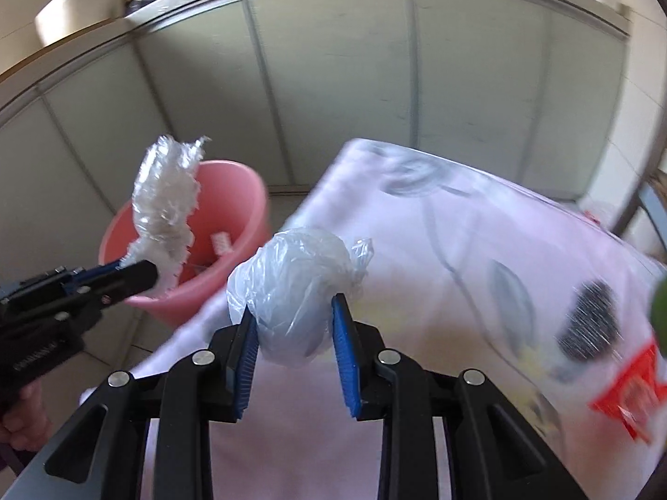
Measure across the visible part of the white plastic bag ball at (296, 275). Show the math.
Real span ≈ 5.7 cm
Endpoints: (260, 346), (321, 229)
Span in the image = √((321 - 260)² + (346 - 229)²) = 132 px
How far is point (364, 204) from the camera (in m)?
0.28
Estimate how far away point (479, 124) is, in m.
0.65
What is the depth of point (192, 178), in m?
0.15
